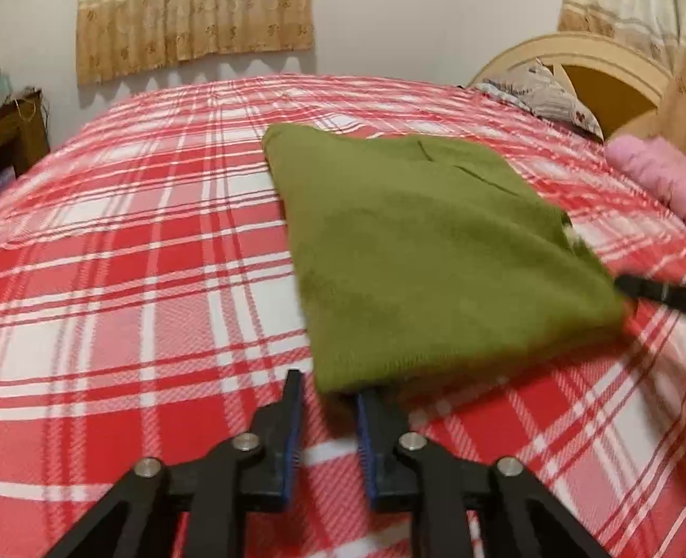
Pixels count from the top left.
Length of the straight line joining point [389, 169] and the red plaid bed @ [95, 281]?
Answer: Close to 21.4 cm.
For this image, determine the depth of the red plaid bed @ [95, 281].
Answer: Around 16.7 cm.
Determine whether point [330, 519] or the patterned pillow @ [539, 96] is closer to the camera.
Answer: Point [330, 519].
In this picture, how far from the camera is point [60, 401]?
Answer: Its depth is about 10.3 cm.
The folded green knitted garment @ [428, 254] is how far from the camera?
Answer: That's 14.6 cm.
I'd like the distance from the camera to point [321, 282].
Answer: About 13.9 cm from the camera.
